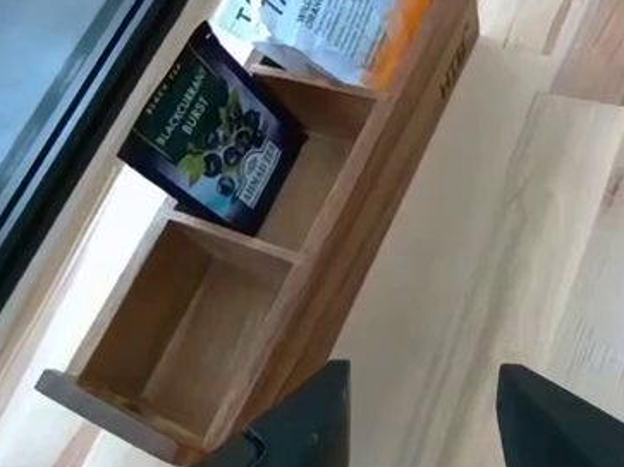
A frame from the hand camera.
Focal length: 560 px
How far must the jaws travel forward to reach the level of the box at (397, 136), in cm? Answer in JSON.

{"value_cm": 15.2}

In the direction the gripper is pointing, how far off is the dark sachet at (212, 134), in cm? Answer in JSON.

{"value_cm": 14.4}

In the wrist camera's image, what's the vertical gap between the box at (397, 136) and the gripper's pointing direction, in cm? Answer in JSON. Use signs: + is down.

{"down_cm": -3.8}

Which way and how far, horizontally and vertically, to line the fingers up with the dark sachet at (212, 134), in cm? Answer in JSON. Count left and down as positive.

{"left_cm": 8.2, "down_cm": -3.9}

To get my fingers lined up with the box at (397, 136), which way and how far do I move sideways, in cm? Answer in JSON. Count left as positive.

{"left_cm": 0.5}

